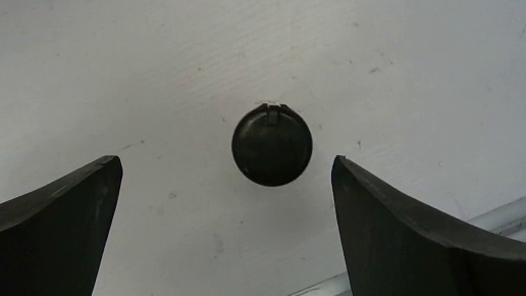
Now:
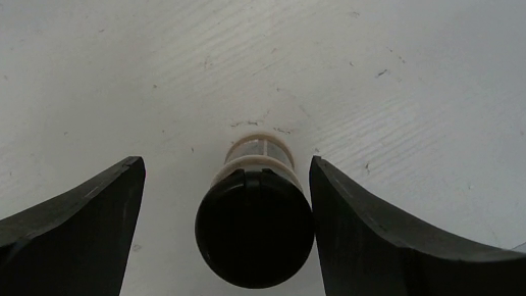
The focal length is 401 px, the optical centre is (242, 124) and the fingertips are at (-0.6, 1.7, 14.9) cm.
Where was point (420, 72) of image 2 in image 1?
[404, 72]
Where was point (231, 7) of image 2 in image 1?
[263, 14]
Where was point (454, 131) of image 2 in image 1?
[428, 119]
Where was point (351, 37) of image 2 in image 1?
[352, 41]
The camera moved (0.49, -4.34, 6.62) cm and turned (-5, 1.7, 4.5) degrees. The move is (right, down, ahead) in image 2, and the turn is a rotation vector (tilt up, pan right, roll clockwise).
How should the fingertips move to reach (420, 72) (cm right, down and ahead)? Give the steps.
Match in image 1: (404, 72)
Lens distortion: small
Corrected for the turn = (404, 72) rotated by (5, -1.7, -4.5) degrees = (387, 25)
Disparity in y = 25 - 72 = -47 px
Pixels from centre = 25 - 124 = -99 px
Depth = (focal length * move down - pixels from centre * move ahead) / disparity = (401 * (-4.34) - (-99) * 6.62) / (-47) = (-1740.34 - (-655.38)) / (-47) = -1084.96 / (-47) = 23.1 cm
Right of the camera = (x - centre x) * depth / focal length = (420 - 242) * 23.1 / 401 = 10.3 cm
Down from the camera = (y - centre y) * depth / focal length = (72 - 124) * 23.1 / 401 = -3.0 cm
From the fingertips = (right, down, depth) - fingertips = (10.3, -3.0, 23.1) - (-0.6, 1.7, 14.9) = (10.9, -4.7, 8.2) cm
Between the fingers? no
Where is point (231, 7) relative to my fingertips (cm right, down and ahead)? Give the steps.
Match in image 1: (263, 14)
Lens distortion: small
Corrected for the turn = (263, 14) rotated by (5, -1.7, -4.5) degrees = (241, -25)
Disparity in y = -25 - 7 = -32 px
Pixels from centre = -25 - 124 = -149 px
Depth = (focal length * move down - pixels from centre * move ahead) / disparity = (401 * (-4.34) - (-149) * 6.62) / (-32) = (-1740.34 - (-986.38)) / (-32) = -753.96 / (-32) = 23.6 cm
Right of the camera = (x - centre x) * depth / focal length = (231 - 242) * 23.6 / 401 = -0.6 cm
Down from the camera = (y - centre y) * depth / focal length = (7 - 124) * 23.6 / 401 = -6.9 cm
From the fingertips = (right, down, depth) - fingertips = (-0.6, -6.9, 23.6) - (-0.6, 1.7, 14.9) = (0.0, -8.6, 8.7) cm
Between the fingers? no
